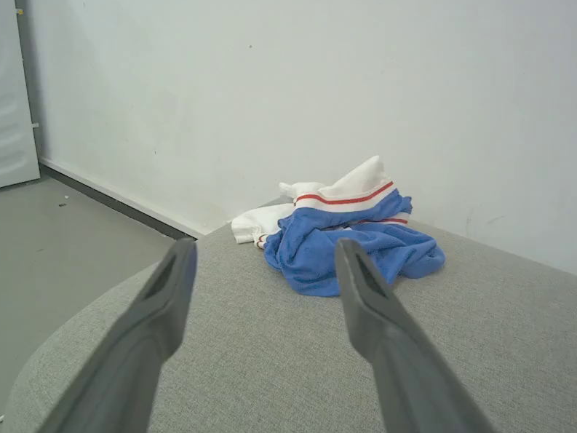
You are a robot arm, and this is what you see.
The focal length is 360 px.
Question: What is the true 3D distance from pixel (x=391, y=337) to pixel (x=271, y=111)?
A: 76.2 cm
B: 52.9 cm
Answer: A: 76.2 cm

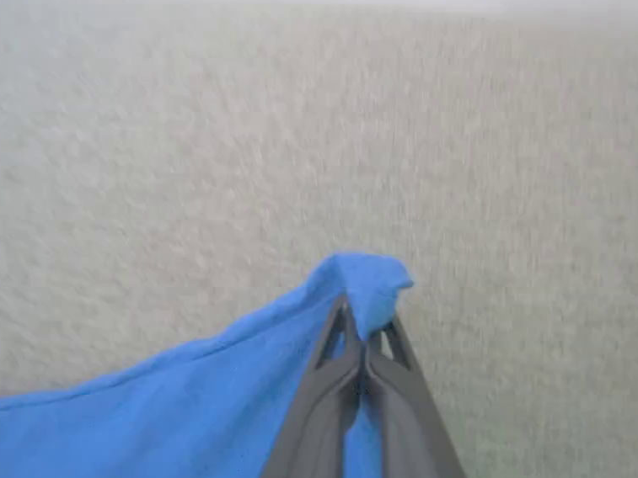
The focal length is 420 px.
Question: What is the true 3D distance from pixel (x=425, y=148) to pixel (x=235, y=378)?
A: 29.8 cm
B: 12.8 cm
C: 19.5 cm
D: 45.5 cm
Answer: B: 12.8 cm

